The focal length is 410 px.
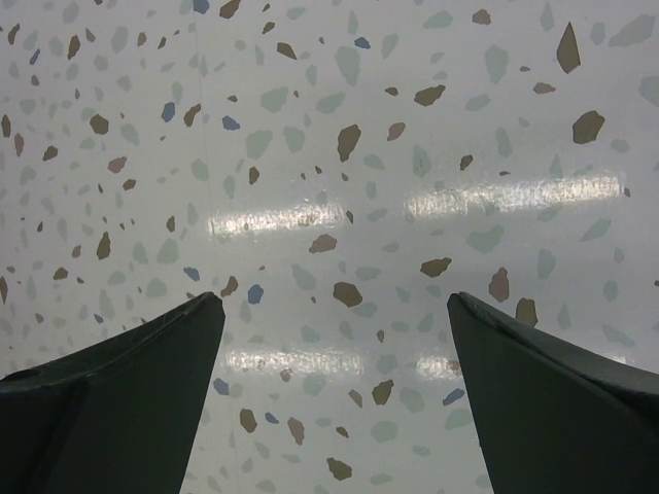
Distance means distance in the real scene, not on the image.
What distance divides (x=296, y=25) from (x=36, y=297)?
33.4cm

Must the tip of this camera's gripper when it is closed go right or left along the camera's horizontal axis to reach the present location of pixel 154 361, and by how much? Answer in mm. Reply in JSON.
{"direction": "left", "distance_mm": 42}

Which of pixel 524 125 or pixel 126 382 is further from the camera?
pixel 524 125

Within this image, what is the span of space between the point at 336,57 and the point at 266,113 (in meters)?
0.06

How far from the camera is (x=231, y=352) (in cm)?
31.0

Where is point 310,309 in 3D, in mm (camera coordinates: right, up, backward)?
(-19, -39, -287)

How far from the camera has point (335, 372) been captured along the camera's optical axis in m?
0.28

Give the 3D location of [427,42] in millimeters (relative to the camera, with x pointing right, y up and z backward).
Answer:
(56, 130, -249)

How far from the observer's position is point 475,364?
0.404 feet

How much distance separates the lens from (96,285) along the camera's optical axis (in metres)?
0.35

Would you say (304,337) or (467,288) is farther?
(304,337)

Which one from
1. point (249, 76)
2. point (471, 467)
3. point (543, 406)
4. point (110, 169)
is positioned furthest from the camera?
point (110, 169)

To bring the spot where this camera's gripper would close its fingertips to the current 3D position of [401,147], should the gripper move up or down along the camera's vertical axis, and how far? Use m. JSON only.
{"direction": "up", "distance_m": 0.085}

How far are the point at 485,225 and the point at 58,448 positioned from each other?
232mm

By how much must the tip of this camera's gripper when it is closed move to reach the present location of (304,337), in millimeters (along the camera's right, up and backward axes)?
(-22, -42, -140)

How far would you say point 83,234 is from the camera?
348 mm

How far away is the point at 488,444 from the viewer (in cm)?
11.3

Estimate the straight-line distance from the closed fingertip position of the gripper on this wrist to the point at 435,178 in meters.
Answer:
0.14

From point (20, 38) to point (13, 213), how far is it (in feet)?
0.51

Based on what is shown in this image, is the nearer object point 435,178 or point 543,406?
point 543,406

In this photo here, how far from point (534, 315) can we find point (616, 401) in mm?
196

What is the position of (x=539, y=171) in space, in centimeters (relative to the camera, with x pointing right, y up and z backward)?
(11.7, 4.8, -23.5)

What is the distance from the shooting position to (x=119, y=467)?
81mm

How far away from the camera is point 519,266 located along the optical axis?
9.52 inches

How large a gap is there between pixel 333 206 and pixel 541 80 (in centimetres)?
14.5

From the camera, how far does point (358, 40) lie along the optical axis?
0.860 feet

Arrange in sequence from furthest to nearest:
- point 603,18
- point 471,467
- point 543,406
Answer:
point 471,467 → point 603,18 → point 543,406
